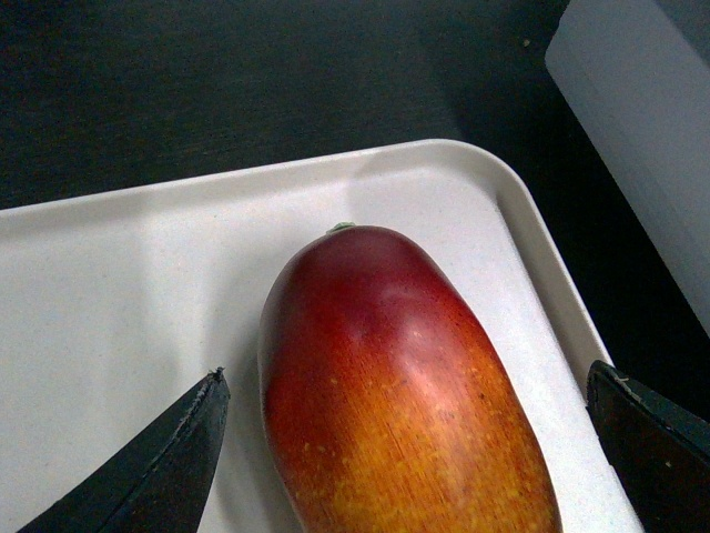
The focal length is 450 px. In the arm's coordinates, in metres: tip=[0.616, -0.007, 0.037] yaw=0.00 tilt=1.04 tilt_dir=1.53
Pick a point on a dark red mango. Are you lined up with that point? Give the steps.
Dark red mango: pixel (399, 389)
Spot straight below the gripper: (405, 377)
Offset right in the image ≈ -0.002 m
Offset up in the image ≈ -0.005 m
Image right, in the arm's axes = (cos(yaw), sin(yaw)) = (cos(0.00), sin(0.00)) = (1.000, 0.000)
Image up, in the arm's axes = (-sin(yaw), cos(yaw)) = (0.000, 1.000)
Move = offset right × image right + offset up × image up = -0.002 × (1.000, 0.000) + (-0.005) × (0.000, 1.000) = (-0.002, -0.005) m
New position = tip + move = (0.616, -0.007) + (-0.002, -0.005) = (0.614, -0.012) m
Distance to move = √((-0.002)² + (-0.005)²) = 0.005 m
Lined up (within 0.02 m)? 0.005 < 0.02, so yes
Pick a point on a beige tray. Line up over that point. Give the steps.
Beige tray: pixel (133, 278)
Spot straight below the gripper: (405, 377)
Offset right in the image ≈ -0.089 m
Offset up in the image ≈ 0.050 m
Image right, in the arm's axes = (cos(yaw), sin(yaw)) = (cos(0.00), sin(0.00)) = (1.000, 0.000)
Image up, in the arm's axes = (-sin(yaw), cos(yaw)) = (0.000, 1.000)
Move = offset right × image right + offset up × image up = -0.089 × (1.000, 0.000) + 0.050 × (0.000, 1.000) = (-0.089, 0.050) m
New position = tip + move = (0.616, -0.007) + (-0.089, 0.050) = (0.527, 0.043) m
Distance to move = √((-0.089)² + 0.050²) = 0.102 m
Lined up to begin with (within 0.02 m)? 0.102 ≥ 0.02, so no
